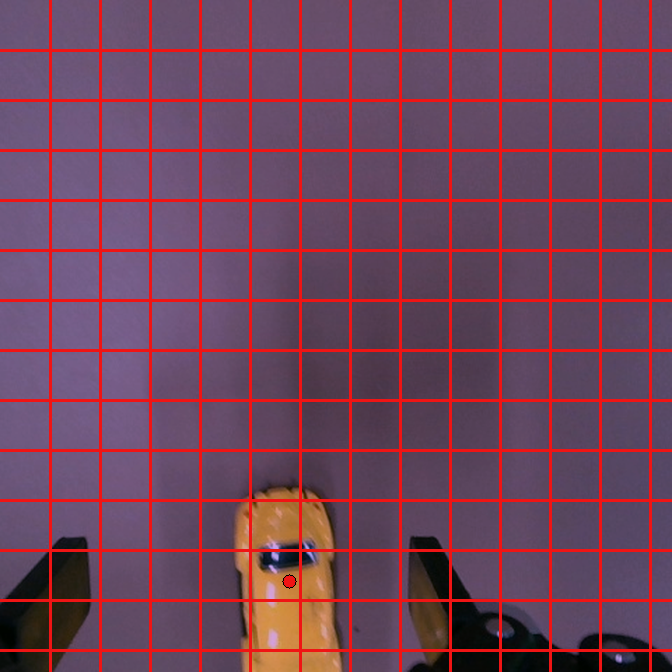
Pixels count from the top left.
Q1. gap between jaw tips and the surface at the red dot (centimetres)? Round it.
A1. 7

